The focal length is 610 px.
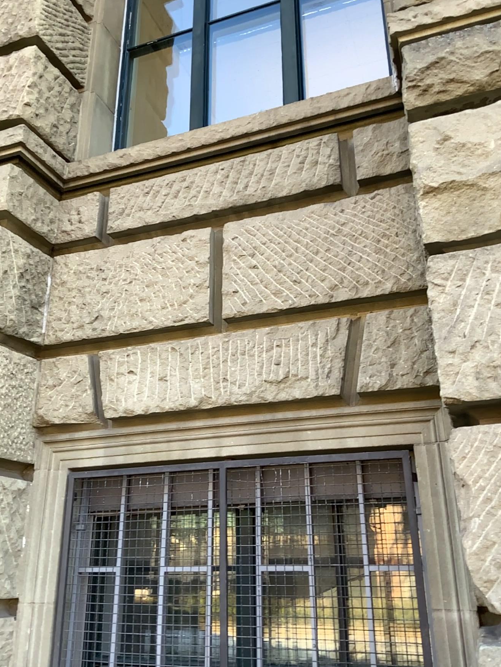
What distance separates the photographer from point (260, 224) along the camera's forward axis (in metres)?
2.50

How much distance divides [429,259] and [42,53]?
2.29 meters

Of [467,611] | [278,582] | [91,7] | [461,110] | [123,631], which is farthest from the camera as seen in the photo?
[91,7]

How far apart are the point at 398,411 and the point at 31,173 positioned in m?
1.98

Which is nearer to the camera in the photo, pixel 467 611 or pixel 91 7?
pixel 467 611

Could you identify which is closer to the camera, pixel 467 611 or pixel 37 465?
pixel 467 611

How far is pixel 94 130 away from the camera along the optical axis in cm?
329

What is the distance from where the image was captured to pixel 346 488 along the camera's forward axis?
2.23 m

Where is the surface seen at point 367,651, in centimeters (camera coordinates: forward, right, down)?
(199, 38, 103)

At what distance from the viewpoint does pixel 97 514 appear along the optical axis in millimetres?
2529

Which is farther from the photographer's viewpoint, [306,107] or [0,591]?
[306,107]

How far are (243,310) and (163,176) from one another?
2.70ft

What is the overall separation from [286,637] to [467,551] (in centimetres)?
83

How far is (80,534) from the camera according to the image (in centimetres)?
251

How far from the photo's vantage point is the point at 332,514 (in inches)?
84.4

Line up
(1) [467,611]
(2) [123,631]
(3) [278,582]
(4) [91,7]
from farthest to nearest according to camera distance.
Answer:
(4) [91,7], (2) [123,631], (3) [278,582], (1) [467,611]

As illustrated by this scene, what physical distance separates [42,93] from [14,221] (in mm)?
782

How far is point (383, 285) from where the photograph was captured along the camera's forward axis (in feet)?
7.21

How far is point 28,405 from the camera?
8.19 feet

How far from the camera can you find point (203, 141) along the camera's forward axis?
274 centimetres

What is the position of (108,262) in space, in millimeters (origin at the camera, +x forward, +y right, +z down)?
(2702, -632, -319)

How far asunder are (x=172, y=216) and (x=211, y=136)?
0.42 metres

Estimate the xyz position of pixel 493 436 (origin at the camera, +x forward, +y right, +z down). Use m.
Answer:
(1.50, 0.60, 0.25)
